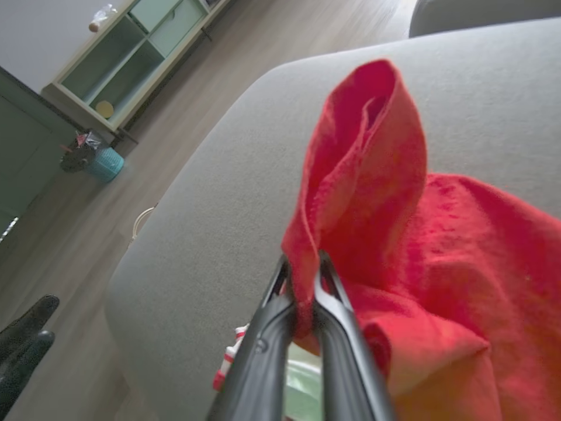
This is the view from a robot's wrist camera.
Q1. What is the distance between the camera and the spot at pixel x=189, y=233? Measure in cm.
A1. 39.1 cm.

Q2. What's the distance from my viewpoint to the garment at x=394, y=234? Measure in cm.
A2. 12.6 cm.

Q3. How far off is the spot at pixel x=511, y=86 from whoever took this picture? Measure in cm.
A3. 21.5 cm.

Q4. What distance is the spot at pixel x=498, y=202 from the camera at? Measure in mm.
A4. 155 mm.

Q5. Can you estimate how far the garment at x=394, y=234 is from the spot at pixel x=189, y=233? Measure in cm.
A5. 31.4 cm.

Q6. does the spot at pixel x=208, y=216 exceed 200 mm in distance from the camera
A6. Yes.

